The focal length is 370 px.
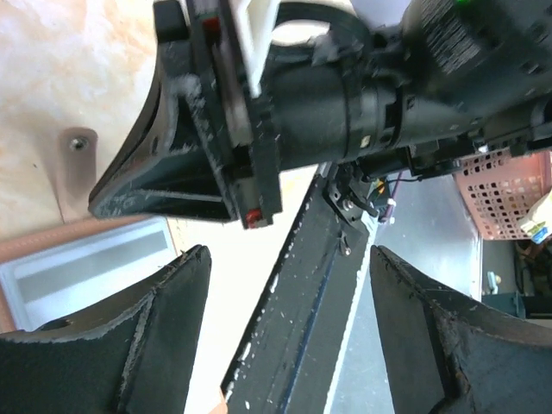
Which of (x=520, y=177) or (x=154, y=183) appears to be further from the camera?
(x=520, y=177)

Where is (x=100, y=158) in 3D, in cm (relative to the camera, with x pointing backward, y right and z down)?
(-23.4, -10.9, -3.0)

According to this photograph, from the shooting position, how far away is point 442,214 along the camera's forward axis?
706mm

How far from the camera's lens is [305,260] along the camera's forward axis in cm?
37.0

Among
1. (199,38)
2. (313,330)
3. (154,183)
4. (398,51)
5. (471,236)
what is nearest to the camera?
(199,38)

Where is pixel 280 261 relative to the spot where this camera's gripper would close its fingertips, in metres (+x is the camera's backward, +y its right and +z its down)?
(-0.196, -0.001, 0.031)

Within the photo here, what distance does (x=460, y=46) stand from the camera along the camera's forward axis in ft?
0.386

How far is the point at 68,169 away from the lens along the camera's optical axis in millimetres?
219

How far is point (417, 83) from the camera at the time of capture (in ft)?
0.489

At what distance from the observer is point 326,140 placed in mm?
158

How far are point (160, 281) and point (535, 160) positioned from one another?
2.620ft

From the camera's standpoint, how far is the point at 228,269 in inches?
11.68

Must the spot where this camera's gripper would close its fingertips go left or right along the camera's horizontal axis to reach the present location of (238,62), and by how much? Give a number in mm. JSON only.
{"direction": "left", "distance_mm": 18}

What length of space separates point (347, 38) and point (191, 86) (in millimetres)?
69

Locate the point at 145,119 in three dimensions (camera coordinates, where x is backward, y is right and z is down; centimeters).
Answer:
(-17.3, -6.0, -4.0)

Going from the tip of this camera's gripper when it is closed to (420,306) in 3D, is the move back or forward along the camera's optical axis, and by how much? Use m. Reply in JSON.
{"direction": "back", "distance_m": 0.057}

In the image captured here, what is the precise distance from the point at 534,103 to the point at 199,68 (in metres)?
0.147

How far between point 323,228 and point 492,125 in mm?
235

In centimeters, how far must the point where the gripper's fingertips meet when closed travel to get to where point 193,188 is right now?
6.8

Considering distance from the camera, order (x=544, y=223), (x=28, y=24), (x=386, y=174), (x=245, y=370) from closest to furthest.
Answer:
(x=28, y=24)
(x=245, y=370)
(x=386, y=174)
(x=544, y=223)

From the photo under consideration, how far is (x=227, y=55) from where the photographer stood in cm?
12.9

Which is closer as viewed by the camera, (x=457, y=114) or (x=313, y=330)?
(x=457, y=114)

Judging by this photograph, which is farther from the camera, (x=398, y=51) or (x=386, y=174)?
(x=386, y=174)

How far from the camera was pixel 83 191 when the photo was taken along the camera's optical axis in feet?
0.732

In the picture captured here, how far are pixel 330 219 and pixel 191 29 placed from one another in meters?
0.307

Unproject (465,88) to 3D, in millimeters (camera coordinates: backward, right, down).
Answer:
(-131, 68, -43)

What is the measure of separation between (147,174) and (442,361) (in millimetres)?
150
